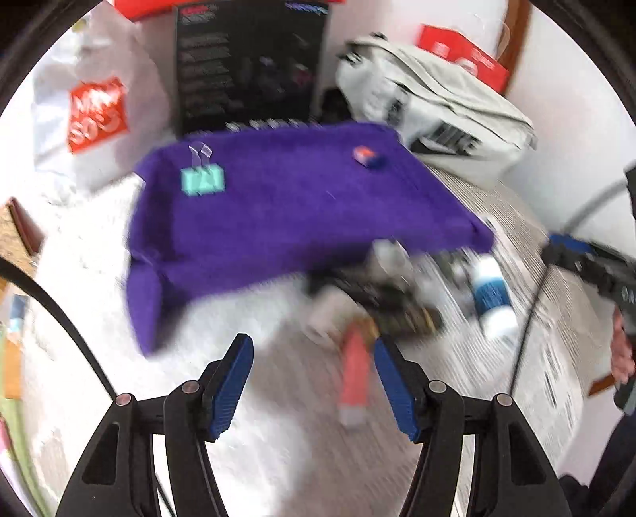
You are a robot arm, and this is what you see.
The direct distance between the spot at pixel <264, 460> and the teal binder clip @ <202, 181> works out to 25.3 cm.
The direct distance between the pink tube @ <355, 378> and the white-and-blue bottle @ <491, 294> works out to 14.8 cm.
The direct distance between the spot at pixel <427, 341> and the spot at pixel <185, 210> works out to 25.1 cm.
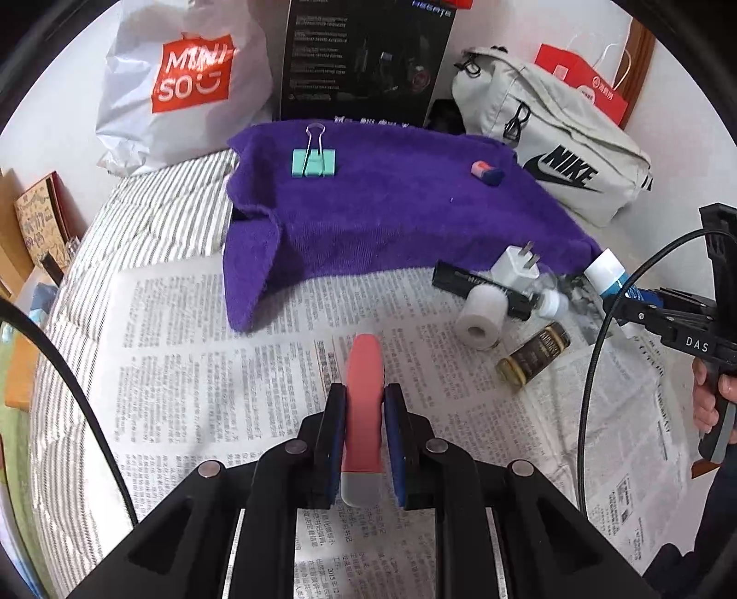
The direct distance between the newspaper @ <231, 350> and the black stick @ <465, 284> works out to 15.6 cm.
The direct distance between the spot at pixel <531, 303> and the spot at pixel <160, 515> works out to 23.9 cm.
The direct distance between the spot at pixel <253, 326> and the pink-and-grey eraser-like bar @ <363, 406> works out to 8.4 cm.
